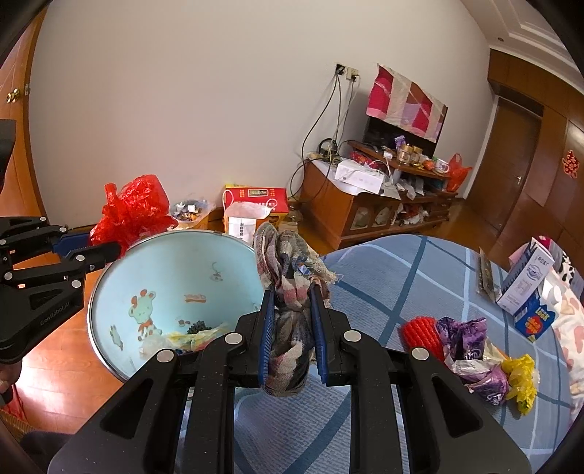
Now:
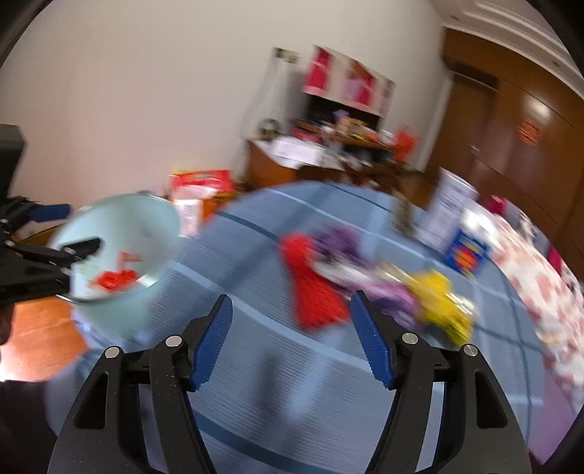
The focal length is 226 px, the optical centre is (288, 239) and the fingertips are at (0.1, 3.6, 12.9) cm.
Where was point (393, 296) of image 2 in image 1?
[497, 382]
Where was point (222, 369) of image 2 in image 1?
out of view
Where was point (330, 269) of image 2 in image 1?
[455, 359]
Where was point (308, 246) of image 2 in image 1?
[433, 333]
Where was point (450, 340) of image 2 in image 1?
[518, 409]
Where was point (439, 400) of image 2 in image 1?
out of view
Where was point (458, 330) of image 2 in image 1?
[528, 402]
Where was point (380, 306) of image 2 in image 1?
[486, 392]
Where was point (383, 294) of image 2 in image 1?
[491, 381]
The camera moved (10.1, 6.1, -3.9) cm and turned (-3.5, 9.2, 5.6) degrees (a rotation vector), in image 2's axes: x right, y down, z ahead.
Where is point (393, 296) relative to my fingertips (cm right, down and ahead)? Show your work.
Same point in image 1: (497, 382)
Lens distortion: too large to triangulate
Depth by eye ≈ 19.3 cm
Right of the camera ≈ 9.9 cm
Down from the camera ≈ 5.4 cm
Offset = (right, down, depth) - fingertips = (9.9, 5.4, 19.3) - (0.1, 3.6, 12.9) = (9.8, 1.8, 6.4) cm
Between the fingers? no
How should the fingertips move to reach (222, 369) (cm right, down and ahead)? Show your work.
Same point in image 1: out of view, so can't triangulate
Depth by eye ≈ 14.1 cm
Right of the camera ≈ -4.9 cm
Down from the camera ≈ 9.5 cm
Offset = (right, down, depth) - fingertips = (-4.9, 9.5, 14.1) - (0.1, 3.6, 12.9) = (-5.0, 5.9, 1.2) cm
Between the fingers? no
